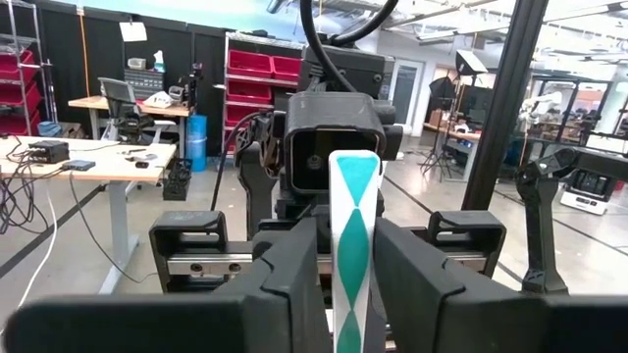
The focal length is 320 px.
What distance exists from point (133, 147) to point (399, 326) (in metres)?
2.32

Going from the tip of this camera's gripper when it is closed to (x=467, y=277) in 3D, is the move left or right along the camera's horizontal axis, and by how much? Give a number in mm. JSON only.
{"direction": "right", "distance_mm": 20}

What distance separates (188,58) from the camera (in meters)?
4.25

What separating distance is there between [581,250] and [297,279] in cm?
425.5

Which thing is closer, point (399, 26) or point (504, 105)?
point (504, 105)

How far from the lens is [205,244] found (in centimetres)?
17.3

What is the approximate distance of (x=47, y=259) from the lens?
2.13m

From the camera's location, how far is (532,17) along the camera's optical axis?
45.1 cm

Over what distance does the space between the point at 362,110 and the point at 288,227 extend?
2.90 inches

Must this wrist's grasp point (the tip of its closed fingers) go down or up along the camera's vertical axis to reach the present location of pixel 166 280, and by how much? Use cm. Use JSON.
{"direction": "down", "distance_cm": 3.4}

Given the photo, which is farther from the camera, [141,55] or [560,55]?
[560,55]

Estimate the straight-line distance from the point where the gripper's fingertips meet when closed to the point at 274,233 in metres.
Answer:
0.06

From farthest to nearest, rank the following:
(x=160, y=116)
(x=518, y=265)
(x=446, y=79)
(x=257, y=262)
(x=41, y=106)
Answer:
(x=446, y=79) → (x=41, y=106) → (x=160, y=116) → (x=518, y=265) → (x=257, y=262)

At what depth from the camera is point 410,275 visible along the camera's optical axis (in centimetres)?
7.4

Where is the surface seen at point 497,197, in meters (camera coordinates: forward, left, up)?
(4.556, -2.603, -0.263)

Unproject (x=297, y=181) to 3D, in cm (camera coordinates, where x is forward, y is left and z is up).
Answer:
(16.7, 1.0, -0.1)

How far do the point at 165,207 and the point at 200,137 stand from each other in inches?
48.13

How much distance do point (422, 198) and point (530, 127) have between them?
2.84 metres

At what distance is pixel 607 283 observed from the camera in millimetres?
2689

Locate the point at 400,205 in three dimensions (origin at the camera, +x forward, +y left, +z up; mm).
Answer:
(3841, -1018, -315)

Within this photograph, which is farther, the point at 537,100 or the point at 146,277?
the point at 537,100

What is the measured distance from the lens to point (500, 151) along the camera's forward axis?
51.1cm

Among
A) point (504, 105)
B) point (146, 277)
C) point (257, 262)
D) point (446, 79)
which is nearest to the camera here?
point (257, 262)

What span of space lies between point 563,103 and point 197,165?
225.65 inches

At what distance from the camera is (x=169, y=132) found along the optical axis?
11.575ft

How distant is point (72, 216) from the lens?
2.66m

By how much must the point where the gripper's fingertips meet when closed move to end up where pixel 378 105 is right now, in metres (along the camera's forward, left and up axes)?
(0.052, -0.021, 0.057)
